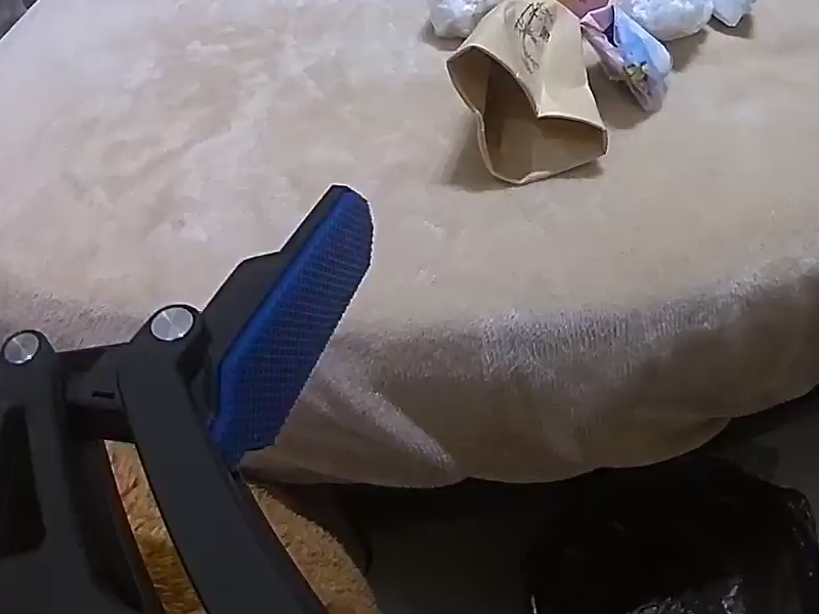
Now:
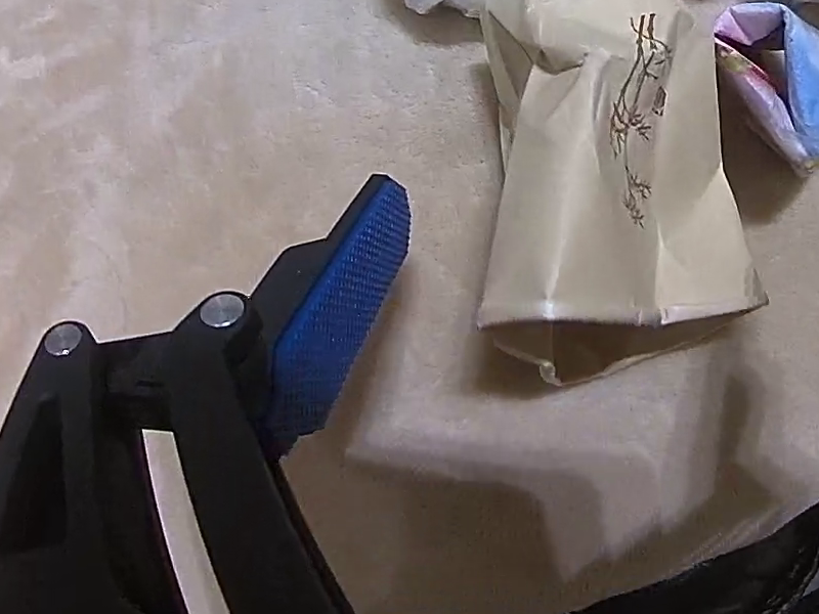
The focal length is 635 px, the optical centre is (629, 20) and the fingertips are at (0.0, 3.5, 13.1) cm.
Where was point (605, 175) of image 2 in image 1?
[511, 46]
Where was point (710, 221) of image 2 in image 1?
[575, 95]
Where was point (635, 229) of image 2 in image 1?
[527, 74]
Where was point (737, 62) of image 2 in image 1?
[591, 32]
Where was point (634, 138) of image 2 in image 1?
[529, 39]
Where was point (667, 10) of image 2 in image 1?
[551, 3]
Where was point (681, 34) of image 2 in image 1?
[560, 13]
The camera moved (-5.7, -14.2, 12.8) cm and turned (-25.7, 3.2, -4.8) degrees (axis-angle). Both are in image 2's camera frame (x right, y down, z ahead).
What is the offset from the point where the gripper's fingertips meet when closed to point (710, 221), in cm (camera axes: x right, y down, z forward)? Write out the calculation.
Match in image 1: (575, 95)
Lens distortion: small
With the camera's turn undone = (575, 95) rotated by (25.7, -3.2, 4.8) degrees = (541, -205)
Parallax in y = -205 - 221 = -426 px
Pixels from centre = -205 - 20 = -225 px
Depth = (focal length * move down - pixels from centre * move ahead) / parallax = (635 * (-14.2) - (-225) * 12.8) / (-426) = (-9017 - (-2880)) / (-426) = -6137 / (-426) = 14.4 cm
Right of the camera: about 1.9 cm
Down from the camera: about 4.8 cm
From the fingertips = (right, down, depth) - fingertips = (1.9, 4.8, 14.4) - (0.0, 3.5, 13.1) = (1.9, 1.3, 1.3) cm
Between the fingers? maybe
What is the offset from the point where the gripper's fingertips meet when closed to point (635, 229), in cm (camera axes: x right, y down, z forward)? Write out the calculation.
Match in image 1: (527, 74)
Lens distortion: small
With the camera's turn undone = (527, 74) rotated by (25.7, -3.2, 4.8) degrees = (489, -234)
Parallax in y = -234 - 229 = -463 px
Pixels from centre = -234 - 20 = -254 px
Depth = (focal length * move down - pixels from centre * move ahead) / parallax = (635 * (-14.2) - (-254) * 12.8) / (-463) = (-9017 - (-3251.2)) / (-463) = -5765.8 / (-463) = 12.5 cm
Right of the camera: about 0.1 cm
Down from the camera: about 4.3 cm
From the fingertips = (right, down, depth) - fingertips = (0.1, 4.3, 12.5) - (0.0, 3.5, 13.1) = (0.1, 0.8, -0.6) cm
Between the fingers? yes
